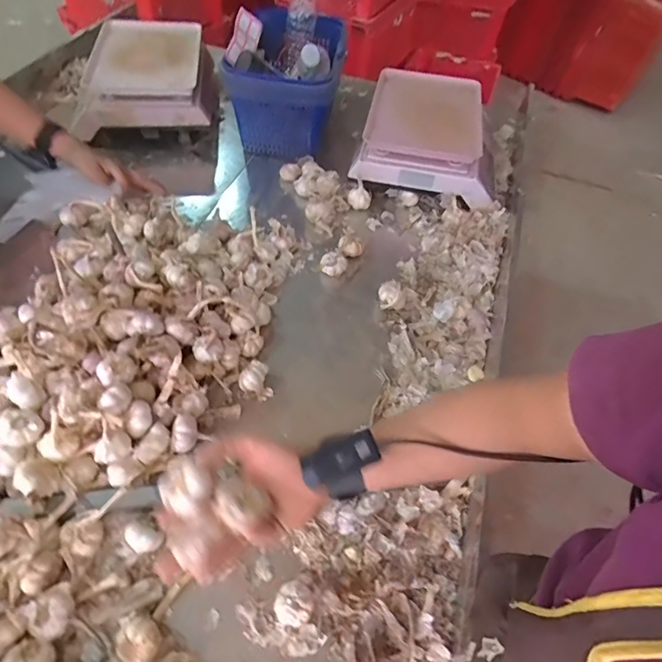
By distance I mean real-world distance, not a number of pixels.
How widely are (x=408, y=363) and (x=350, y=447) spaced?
0.298 metres

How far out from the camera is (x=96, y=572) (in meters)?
0.497

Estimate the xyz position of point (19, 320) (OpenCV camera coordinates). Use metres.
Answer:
(-0.433, -0.014, 0.616)

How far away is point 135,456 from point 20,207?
0.537 m

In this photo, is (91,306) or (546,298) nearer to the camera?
(91,306)

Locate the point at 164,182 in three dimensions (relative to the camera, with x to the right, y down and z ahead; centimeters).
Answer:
(-34.0, -30.5, 90.6)

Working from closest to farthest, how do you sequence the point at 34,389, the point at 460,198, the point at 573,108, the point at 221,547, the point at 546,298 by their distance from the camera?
the point at 221,547, the point at 34,389, the point at 460,198, the point at 573,108, the point at 546,298

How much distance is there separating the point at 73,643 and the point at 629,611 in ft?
1.697

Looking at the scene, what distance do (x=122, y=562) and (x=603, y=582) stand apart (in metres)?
0.488

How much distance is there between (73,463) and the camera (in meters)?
0.527

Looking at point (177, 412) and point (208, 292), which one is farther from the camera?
point (208, 292)

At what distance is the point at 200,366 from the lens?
2.011 ft

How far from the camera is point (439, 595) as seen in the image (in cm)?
48.9

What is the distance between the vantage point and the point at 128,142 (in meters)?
0.913

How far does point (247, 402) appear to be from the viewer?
0.615 m

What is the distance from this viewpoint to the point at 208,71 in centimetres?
100.2

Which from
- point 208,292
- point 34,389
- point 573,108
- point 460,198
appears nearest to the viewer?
point 34,389

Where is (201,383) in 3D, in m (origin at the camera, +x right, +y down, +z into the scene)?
(-0.179, 0.072, 0.610)

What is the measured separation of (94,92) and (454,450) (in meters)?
1.011

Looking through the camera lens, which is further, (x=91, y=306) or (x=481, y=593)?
(x=91, y=306)

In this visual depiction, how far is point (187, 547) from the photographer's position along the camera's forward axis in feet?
1.138

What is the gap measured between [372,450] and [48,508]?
0.389 m

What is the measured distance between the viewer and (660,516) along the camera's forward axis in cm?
19.7
